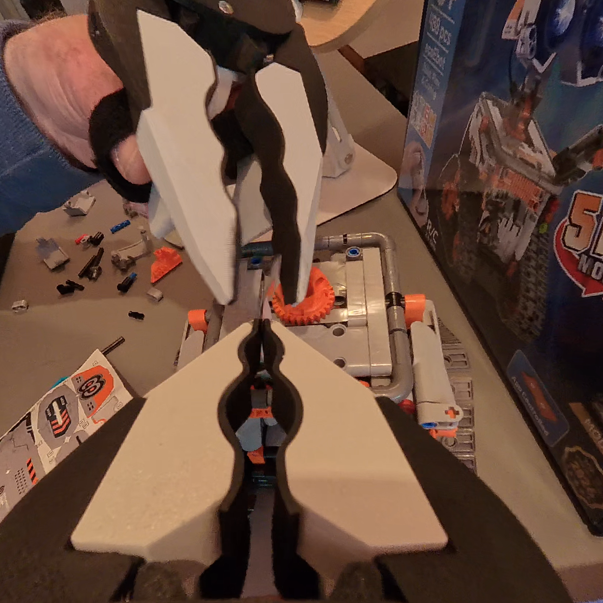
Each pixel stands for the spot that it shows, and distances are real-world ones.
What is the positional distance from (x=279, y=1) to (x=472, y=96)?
13.4 cm

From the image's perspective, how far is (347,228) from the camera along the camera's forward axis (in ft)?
1.307

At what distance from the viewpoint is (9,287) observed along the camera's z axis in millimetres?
416

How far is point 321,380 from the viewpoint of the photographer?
0.328 feet

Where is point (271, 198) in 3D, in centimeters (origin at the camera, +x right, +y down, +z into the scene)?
(-1.4, -3.8, 16.3)

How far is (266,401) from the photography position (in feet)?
0.522

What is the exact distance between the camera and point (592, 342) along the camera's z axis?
0.189 meters

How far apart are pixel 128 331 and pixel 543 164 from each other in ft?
1.034

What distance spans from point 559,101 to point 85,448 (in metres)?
0.229

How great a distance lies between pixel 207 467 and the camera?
0.233ft

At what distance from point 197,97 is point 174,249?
29.2cm

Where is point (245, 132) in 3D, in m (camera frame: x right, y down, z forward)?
(-0.025, -0.067, 0.176)

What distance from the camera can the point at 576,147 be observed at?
0.630 feet

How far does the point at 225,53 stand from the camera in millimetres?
180

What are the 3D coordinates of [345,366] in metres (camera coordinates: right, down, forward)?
(0.016, 0.027, 0.156)

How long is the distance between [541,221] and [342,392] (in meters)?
0.171

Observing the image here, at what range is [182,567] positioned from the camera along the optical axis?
6.0 cm
